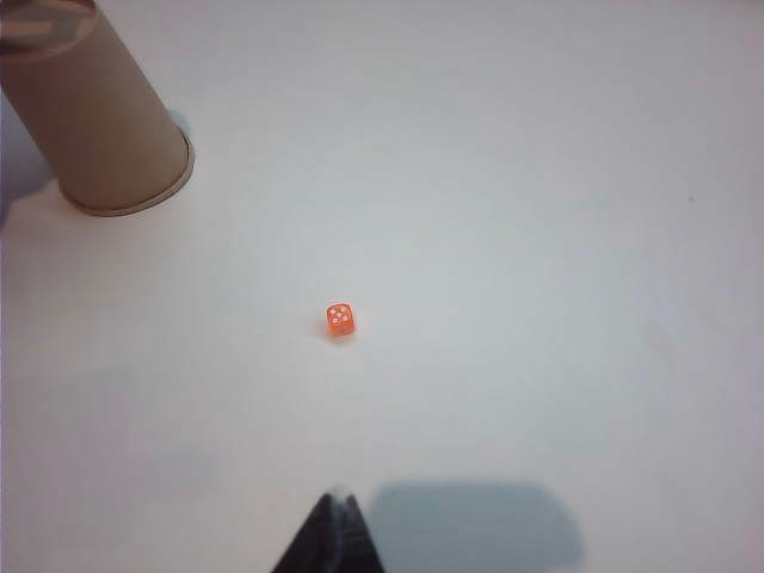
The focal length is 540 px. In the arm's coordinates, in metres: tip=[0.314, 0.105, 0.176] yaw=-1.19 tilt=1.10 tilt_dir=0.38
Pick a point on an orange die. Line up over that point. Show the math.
Orange die: at (338, 313)
Spot straight below the gripper: (369, 567)
Gap right in the image ≈ -0.018 m
Gap up in the image ≈ 0.106 m
Image right, in the arm's axes = (cos(yaw), sin(yaw)) = (cos(-1.19), sin(-1.19)) = (0.372, -0.928)
Image up, in the arm's axes = (-sin(yaw), cos(yaw)) = (0.928, 0.372)
Move = gap right × image right + gap up × image up = -0.018 × (0.372, -0.928) + 0.106 × (0.928, 0.372) = (0.092, 0.056) m
Target = tip + move = (0.314, 0.105) + (0.092, 0.056) = (0.406, 0.161) m
Length of the move = √(0.092² + 0.056²) = 0.108 m
Lined up to begin with (within 0.02 m)? 0.108 ≥ 0.02, so no
